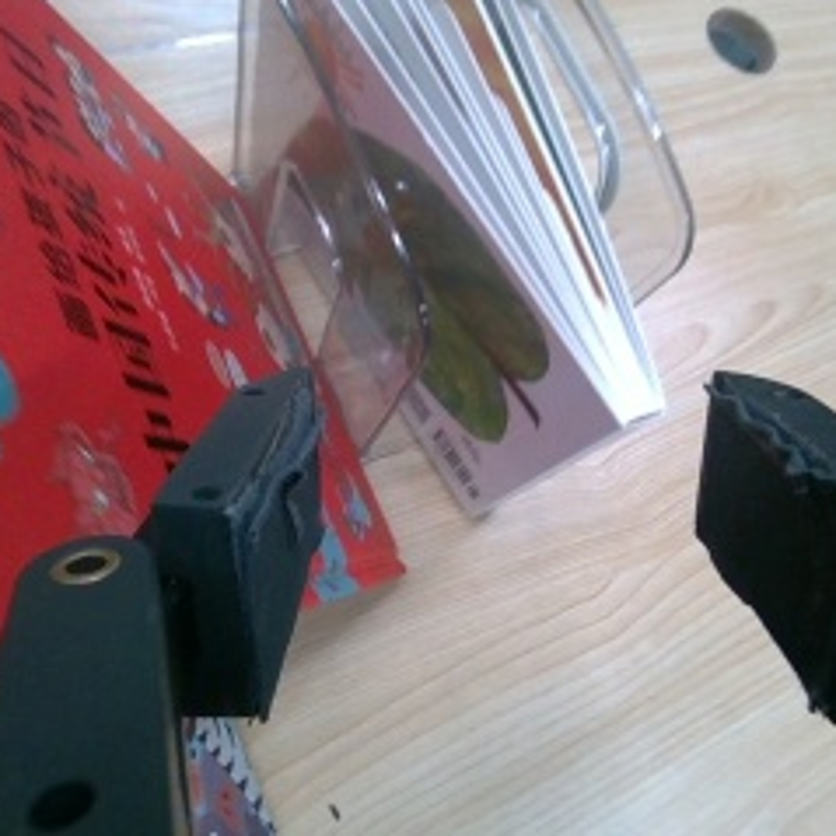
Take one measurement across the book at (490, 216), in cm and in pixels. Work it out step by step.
True size ≈ 8.8 cm
Endpoints: (349, 263), (618, 175)
Size in the image = √((618 − 349)² + (263 − 175)²) = 283 px
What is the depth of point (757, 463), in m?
0.09
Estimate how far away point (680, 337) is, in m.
0.38
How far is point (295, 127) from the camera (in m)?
0.26
